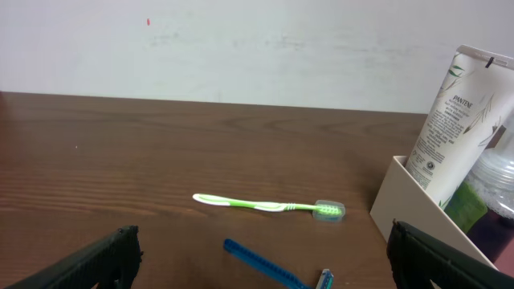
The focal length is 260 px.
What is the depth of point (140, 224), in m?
0.304
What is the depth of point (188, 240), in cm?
28.9
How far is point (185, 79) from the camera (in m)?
0.582
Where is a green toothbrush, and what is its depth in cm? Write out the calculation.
Location: (329, 211)
Edges: (194, 194), (344, 213)
Span in pixels = sqrt((344 - 194)**2 + (213 - 194)**2) = 151 px
True span ~ 19.4 cm
Depth = focal length * true span / span in pixels = 260 * 19.4 / 151 = 33.4 cm
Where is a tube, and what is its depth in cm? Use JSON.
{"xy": [474, 103], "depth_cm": 21.4}
